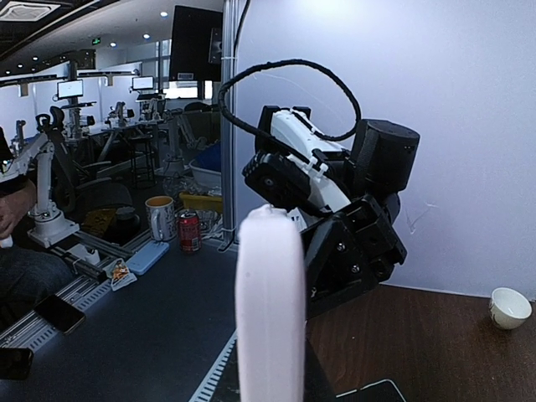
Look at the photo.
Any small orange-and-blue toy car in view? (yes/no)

no

